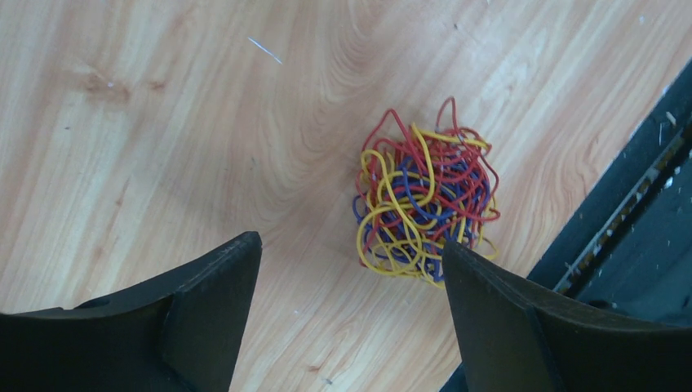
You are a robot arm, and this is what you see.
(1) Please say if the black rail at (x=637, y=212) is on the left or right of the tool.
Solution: Going by the photo, right.
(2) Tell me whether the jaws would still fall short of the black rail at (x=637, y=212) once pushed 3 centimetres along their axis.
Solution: yes
